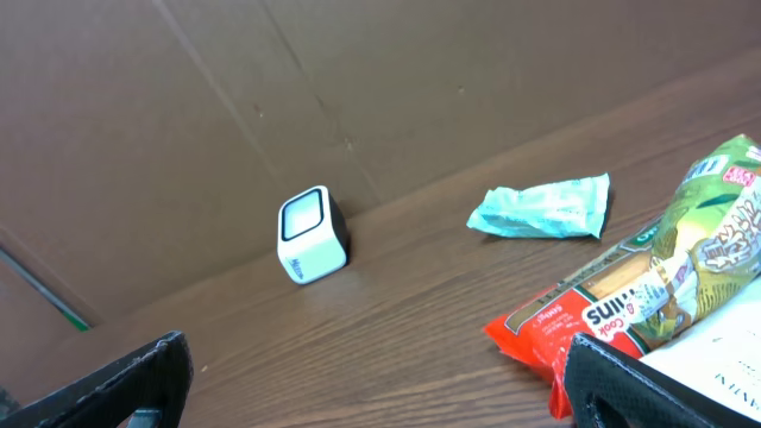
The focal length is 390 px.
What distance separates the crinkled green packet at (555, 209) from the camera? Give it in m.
Close to 0.380 metres.

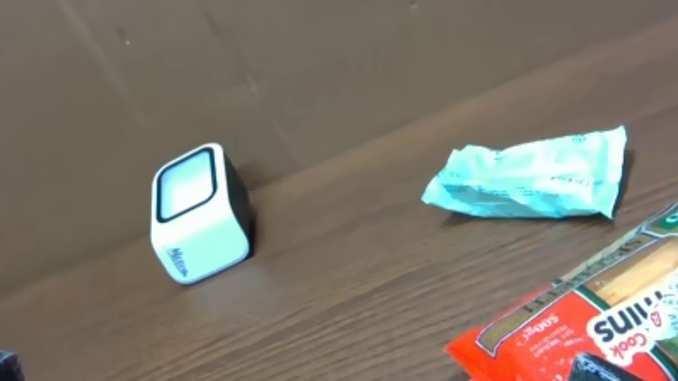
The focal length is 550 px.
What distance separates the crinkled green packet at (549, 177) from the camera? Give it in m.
Close to 0.381 metres.

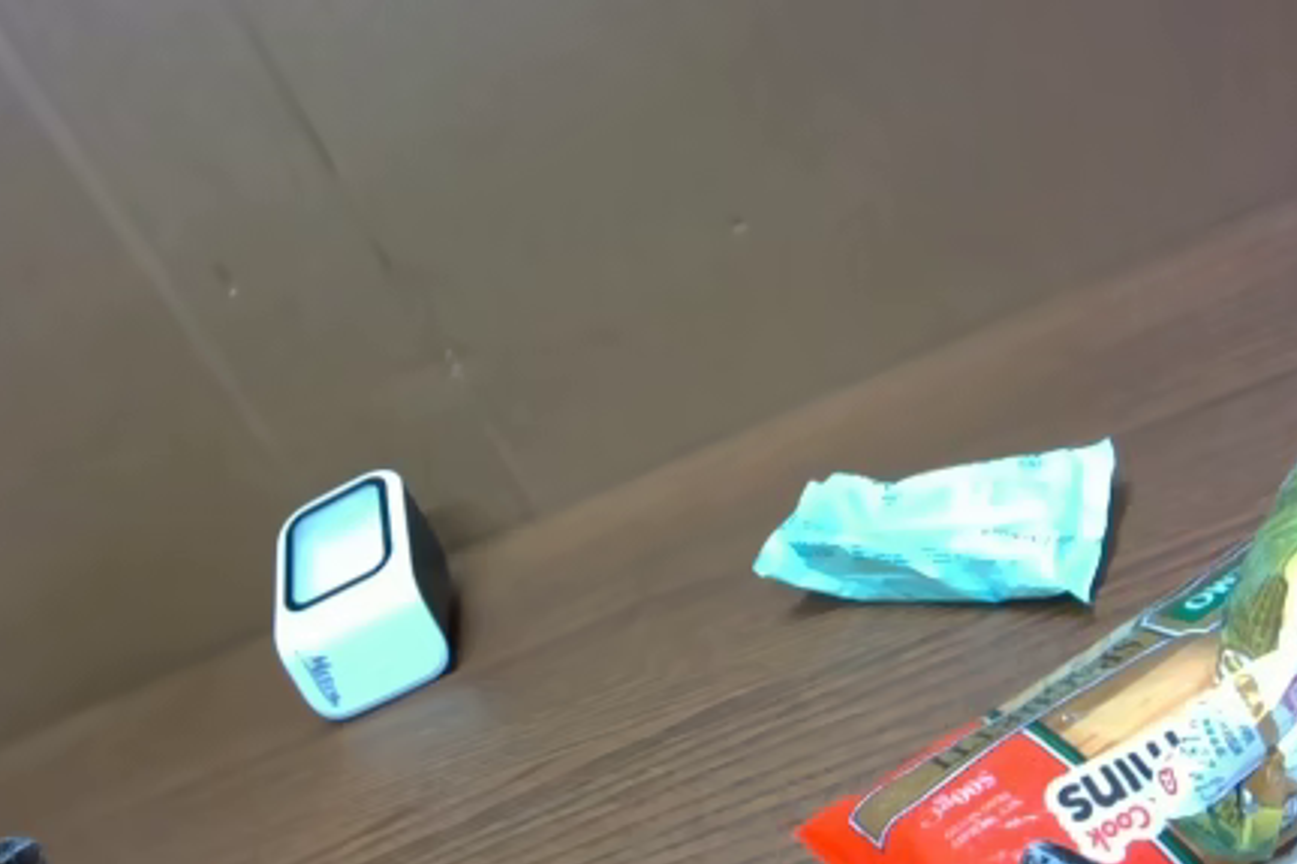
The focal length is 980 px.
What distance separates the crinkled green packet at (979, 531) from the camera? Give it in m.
Close to 0.380 metres.

